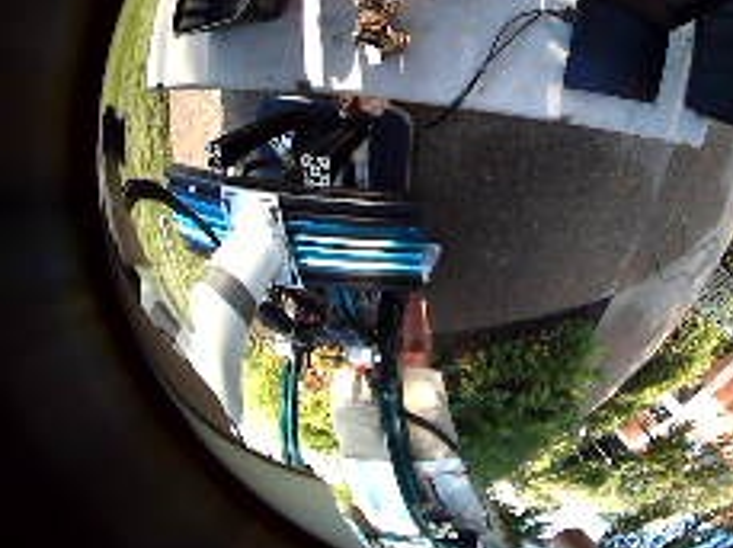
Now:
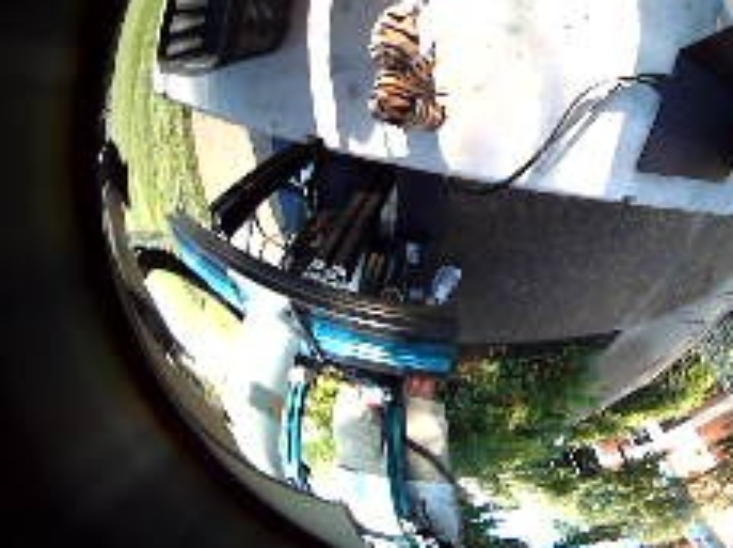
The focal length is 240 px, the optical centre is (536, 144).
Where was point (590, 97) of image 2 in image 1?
[513, 27]
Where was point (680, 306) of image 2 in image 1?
[663, 264]
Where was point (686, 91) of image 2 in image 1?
[593, 21]
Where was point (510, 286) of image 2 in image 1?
[491, 260]
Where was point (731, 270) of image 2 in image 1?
[706, 223]
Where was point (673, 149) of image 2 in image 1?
[597, 71]
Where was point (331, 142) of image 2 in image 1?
[316, 82]
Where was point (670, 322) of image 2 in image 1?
[658, 283]
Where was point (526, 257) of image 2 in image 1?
[500, 224]
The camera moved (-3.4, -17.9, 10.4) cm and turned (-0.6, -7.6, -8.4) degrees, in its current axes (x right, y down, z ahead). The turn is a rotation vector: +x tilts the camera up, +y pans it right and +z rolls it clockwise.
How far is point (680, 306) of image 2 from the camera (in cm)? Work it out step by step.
Same point in image 1: (663, 264)
Lens distortion: too large to triangulate
Depth by eye ≈ 185.6 cm
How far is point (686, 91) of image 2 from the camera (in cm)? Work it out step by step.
Same point in image 1: (593, 21)
Lens distortion: too large to triangulate
Depth by eye ≈ 40.7 cm
